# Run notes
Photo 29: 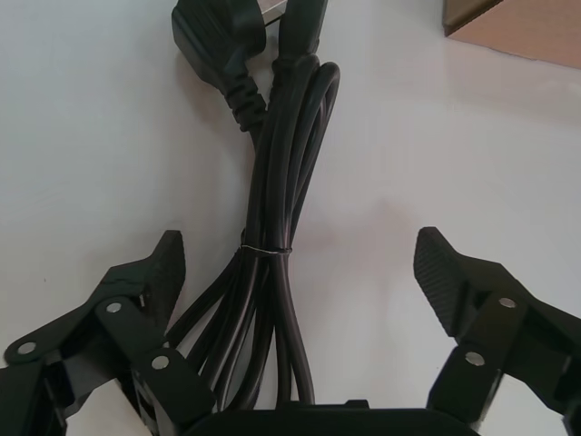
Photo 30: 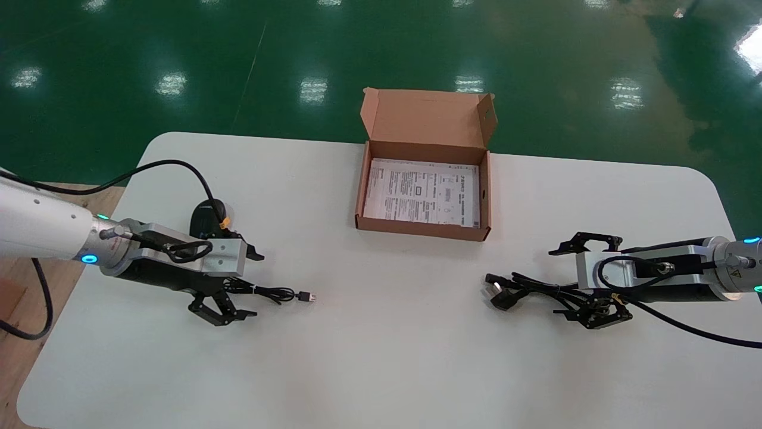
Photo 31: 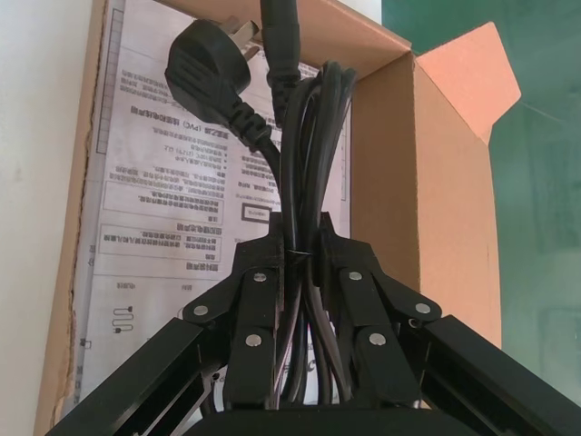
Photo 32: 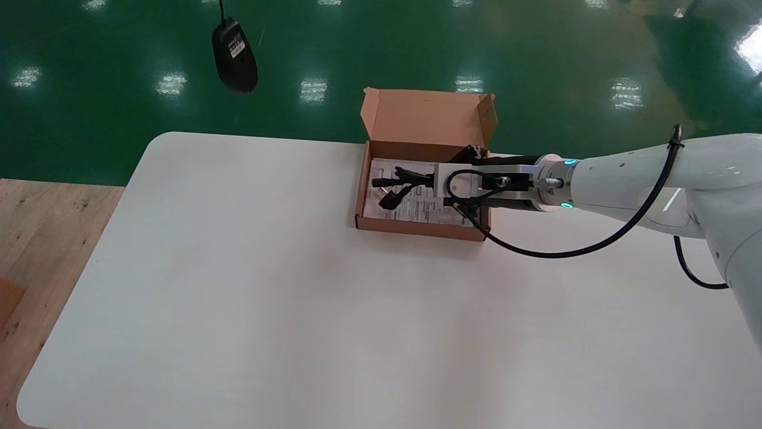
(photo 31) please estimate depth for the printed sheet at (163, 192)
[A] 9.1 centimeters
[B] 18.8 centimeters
B
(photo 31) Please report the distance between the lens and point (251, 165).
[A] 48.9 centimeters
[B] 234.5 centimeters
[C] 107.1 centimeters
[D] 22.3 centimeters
D
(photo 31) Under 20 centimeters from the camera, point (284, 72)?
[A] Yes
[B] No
A
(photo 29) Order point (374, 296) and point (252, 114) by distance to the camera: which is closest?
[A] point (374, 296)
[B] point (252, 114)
B
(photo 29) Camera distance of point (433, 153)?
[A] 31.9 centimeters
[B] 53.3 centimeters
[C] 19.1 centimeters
C
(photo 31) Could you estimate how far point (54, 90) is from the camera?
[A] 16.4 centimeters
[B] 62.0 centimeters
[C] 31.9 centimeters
A
